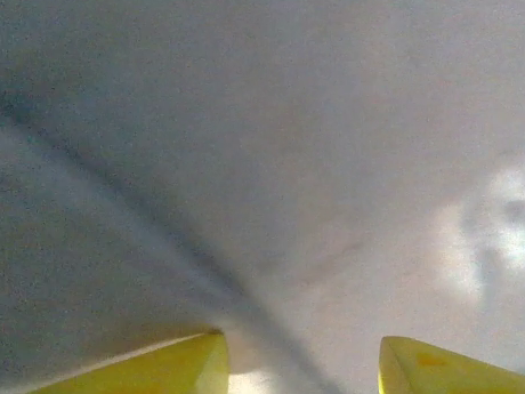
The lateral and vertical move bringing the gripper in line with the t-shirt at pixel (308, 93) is 0.1 cm right and 5.2 cm up.
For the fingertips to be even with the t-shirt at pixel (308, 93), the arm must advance 1.6 cm.
